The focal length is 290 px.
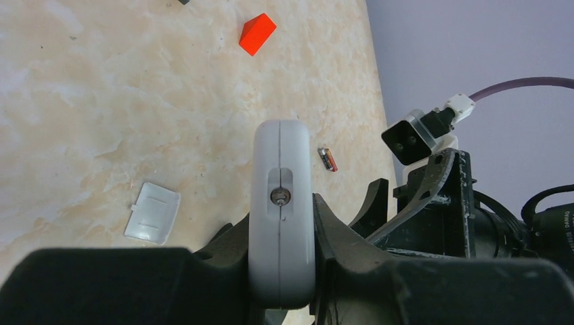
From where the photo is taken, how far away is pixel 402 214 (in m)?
0.194

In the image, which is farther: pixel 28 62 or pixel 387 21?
pixel 387 21

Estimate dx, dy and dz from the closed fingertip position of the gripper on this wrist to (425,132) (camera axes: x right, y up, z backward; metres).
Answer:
(0.119, 0.046, -0.110)

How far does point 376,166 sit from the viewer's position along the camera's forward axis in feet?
2.207

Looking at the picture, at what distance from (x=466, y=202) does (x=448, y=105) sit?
115mm

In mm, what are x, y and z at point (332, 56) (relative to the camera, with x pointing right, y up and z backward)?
(77, 199, -547)

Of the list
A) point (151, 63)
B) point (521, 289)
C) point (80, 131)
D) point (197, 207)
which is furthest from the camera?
point (197, 207)

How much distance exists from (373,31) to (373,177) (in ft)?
1.285

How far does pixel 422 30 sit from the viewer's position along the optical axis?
696 mm

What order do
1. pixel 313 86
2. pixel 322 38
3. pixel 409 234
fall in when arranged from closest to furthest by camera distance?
pixel 409 234, pixel 313 86, pixel 322 38

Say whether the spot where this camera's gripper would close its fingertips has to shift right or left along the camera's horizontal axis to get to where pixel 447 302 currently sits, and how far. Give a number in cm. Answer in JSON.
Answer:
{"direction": "right", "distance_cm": 1.7}

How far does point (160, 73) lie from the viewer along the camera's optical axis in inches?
10.92

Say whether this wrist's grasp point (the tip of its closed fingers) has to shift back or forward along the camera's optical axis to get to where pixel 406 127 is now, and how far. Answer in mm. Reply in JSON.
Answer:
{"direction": "forward", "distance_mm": 117}

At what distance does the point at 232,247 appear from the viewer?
0.276 ft

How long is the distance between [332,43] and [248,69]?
0.812 feet

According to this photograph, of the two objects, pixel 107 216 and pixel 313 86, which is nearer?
pixel 107 216

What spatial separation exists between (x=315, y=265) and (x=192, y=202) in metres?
0.234

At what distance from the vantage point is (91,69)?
0.231m

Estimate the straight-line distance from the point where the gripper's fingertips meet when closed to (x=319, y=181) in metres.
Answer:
0.335

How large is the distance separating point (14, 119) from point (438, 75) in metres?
0.762

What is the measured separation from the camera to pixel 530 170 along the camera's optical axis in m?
0.641

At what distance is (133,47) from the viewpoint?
25.9 cm

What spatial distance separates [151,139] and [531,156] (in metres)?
0.747

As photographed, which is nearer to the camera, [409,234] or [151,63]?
[409,234]

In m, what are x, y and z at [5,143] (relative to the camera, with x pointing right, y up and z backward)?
(-0.187, 0.012, -0.189)

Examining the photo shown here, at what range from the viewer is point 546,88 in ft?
1.940

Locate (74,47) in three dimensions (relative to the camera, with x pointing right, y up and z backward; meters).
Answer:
(-0.168, 0.089, -0.224)
